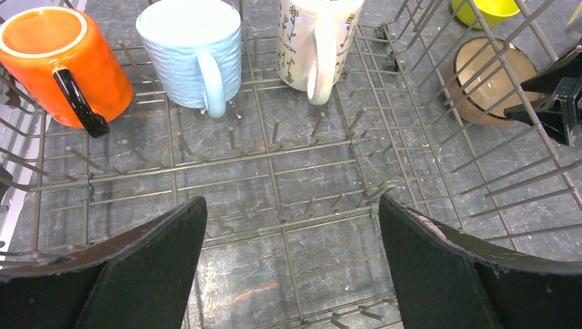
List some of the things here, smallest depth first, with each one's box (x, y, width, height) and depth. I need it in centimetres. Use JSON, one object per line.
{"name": "orange mug", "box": [0, 7, 133, 131], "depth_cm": 24.9}
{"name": "light blue mug", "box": [136, 0, 106, 119], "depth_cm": 27.4}
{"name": "white patterned mug", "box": [277, 0, 87, 105], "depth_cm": 28.5}
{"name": "metal wire dish rack", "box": [0, 0, 582, 328], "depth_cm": 37.7}

